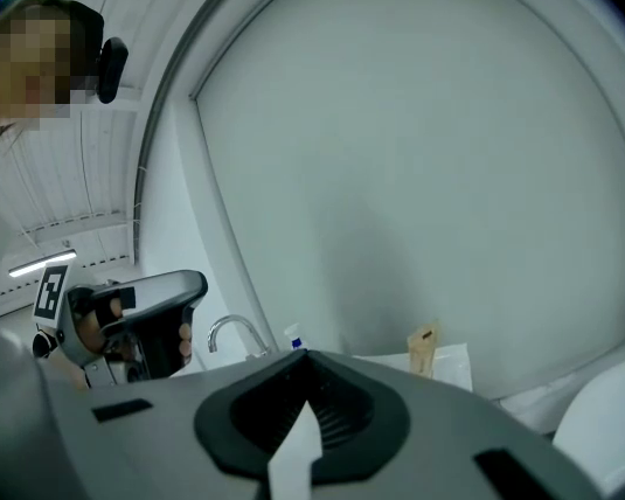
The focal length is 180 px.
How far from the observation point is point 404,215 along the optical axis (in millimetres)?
415

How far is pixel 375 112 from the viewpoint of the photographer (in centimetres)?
40.7

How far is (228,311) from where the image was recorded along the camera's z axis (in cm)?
70.5

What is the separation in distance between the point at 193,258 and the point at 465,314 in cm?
112.7

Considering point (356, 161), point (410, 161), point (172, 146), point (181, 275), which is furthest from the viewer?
point (172, 146)

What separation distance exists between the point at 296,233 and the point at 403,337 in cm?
48.5

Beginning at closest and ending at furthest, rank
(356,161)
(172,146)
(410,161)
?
(410,161)
(356,161)
(172,146)

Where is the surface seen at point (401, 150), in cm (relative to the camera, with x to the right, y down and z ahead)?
(22.2, -25.8, 39.3)

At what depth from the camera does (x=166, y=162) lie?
926 mm

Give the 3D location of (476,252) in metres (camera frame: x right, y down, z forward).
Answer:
(0.386, -0.001, 0.328)

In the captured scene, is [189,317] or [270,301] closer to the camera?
[189,317]

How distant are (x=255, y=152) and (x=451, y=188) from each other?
70.2cm

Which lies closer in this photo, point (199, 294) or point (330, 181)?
point (199, 294)

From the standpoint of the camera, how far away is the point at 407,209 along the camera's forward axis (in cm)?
41.0

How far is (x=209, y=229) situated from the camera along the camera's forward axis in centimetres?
78.1

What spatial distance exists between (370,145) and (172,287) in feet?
1.705

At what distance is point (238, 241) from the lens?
82.9 centimetres

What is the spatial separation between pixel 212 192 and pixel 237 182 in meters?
0.203

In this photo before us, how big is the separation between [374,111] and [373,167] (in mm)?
164

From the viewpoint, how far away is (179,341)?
139mm

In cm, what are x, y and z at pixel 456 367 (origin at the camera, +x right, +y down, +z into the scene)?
(27.1, 21.5, 23.1)

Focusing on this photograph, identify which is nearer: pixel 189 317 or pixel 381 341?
pixel 189 317

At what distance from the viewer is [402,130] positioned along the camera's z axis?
1.250ft
